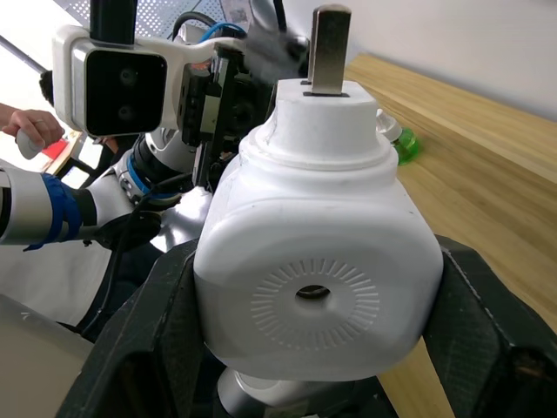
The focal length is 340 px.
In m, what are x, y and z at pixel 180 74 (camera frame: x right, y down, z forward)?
(-0.055, -0.073, 0.186)

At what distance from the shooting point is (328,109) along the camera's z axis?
67 mm

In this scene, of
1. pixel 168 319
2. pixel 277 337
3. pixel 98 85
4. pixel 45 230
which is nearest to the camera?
pixel 168 319

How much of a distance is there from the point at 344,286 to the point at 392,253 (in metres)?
0.014

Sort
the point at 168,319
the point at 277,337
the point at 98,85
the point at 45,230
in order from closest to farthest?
the point at 168,319
the point at 277,337
the point at 98,85
the point at 45,230

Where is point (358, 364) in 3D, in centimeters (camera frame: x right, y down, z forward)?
(2.1, 4.2, 9.0)

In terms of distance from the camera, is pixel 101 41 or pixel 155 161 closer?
pixel 101 41

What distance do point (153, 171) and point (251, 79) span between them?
0.174 metres

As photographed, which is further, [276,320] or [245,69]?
[245,69]

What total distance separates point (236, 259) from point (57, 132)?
797mm

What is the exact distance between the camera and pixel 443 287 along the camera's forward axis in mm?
79

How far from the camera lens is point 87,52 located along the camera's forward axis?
14.8cm

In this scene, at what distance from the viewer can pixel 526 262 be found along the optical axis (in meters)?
0.287

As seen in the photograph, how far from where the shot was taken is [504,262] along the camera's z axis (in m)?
0.298

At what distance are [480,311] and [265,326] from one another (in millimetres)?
47

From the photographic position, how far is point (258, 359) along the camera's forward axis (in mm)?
89

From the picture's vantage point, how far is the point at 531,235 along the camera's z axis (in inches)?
11.70

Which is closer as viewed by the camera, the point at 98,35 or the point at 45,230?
the point at 98,35

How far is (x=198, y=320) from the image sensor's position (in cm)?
8.3

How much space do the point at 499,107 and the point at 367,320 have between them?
0.426 meters

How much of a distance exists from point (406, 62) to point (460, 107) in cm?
18.9

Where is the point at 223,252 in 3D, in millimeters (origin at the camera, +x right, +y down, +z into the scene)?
(-12, 10, 71)

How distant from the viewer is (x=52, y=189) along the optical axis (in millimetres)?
308
